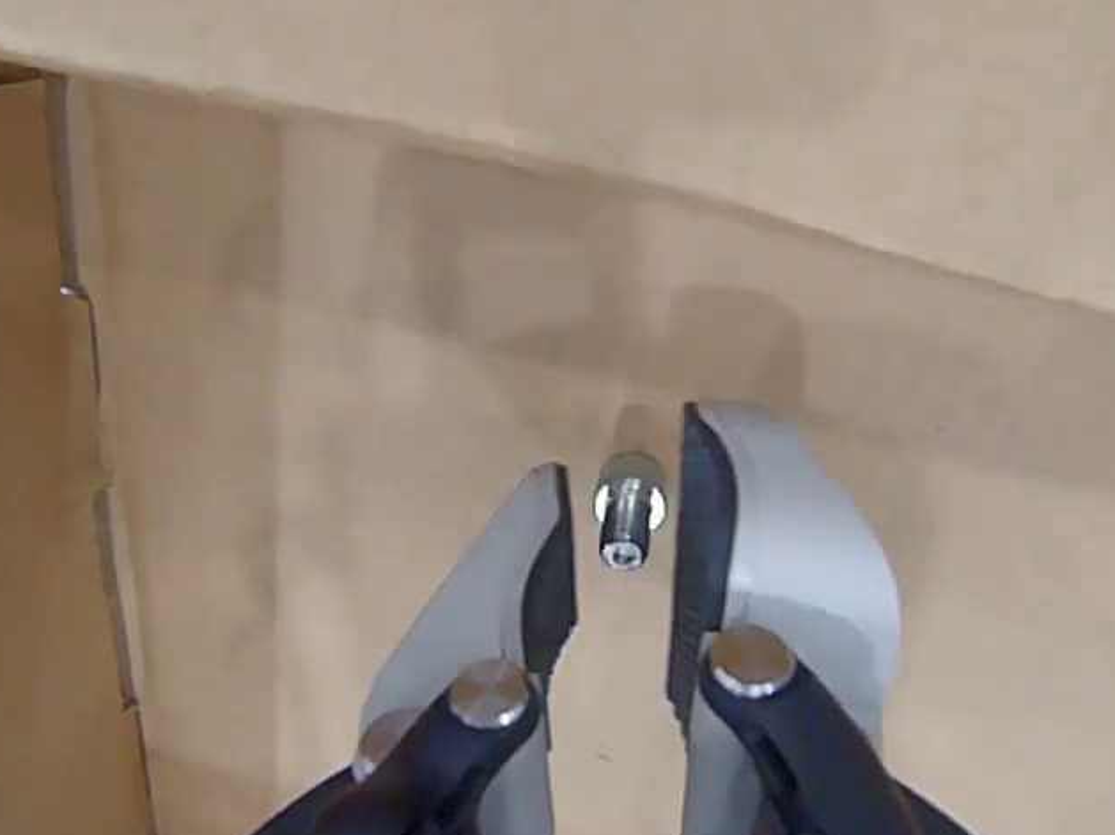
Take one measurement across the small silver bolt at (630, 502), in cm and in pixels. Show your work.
Actual size ≈ 1.8 cm
Endpoints: (630, 452), (630, 569)
Size in pixels = 569 - 452 = 117 px
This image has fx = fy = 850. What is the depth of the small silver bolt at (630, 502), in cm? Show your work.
Distance = focal length * actual size / size in pixels = 850 * 1.8 / 117 = 13.1 cm
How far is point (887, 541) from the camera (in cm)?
14.5
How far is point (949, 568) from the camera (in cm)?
14.7
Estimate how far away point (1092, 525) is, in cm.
14.1
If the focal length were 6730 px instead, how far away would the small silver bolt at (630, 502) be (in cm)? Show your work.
Distance = focal length * actual size / size in pixels = 6730 * 1.8 / 117 = 103.5 cm
